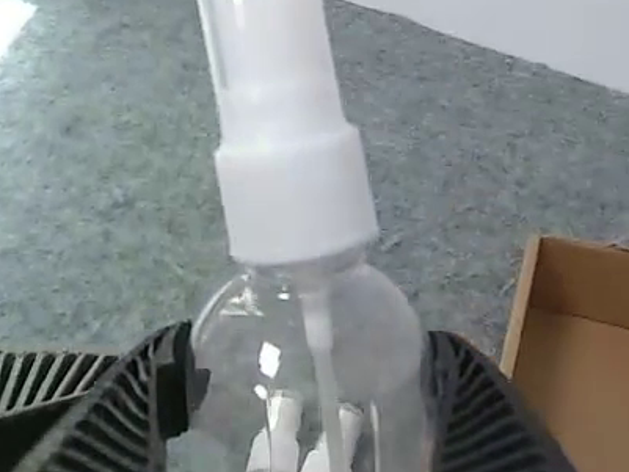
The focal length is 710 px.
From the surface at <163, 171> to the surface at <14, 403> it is 33.4cm.
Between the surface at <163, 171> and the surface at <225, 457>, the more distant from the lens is the surface at <163, 171>.
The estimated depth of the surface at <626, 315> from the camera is 39.5cm.
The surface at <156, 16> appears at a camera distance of 59.5cm.
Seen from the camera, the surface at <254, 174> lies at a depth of 10.9cm.
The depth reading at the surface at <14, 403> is 15.1cm.
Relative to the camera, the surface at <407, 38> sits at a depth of 57.9cm.
